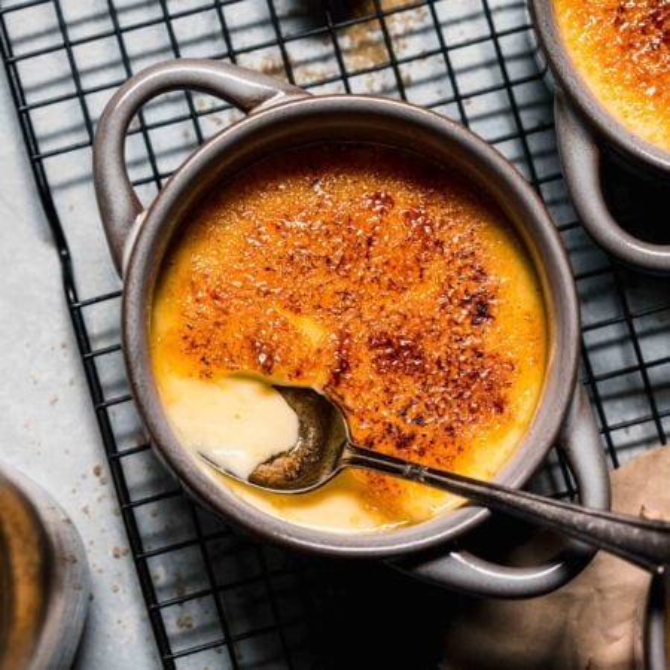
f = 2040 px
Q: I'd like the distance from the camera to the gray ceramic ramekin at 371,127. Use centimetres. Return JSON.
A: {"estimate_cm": 47.4}
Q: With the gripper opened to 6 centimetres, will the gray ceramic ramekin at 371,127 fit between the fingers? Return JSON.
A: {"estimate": false}
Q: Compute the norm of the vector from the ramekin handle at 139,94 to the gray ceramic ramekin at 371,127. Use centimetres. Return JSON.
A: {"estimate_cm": 5.4}
